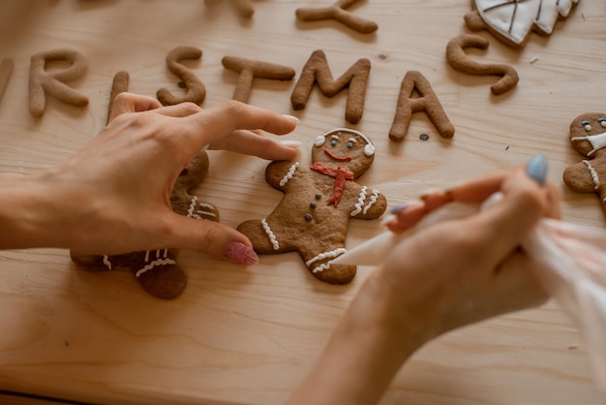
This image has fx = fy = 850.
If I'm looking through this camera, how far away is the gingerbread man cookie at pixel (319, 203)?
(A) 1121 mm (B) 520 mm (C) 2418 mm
B

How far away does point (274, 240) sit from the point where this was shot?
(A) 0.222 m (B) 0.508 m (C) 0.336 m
B

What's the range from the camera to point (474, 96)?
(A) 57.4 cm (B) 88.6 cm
A

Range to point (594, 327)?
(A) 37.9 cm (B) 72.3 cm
A

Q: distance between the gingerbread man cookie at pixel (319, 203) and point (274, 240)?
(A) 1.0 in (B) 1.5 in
B

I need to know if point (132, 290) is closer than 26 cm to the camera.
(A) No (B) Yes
A

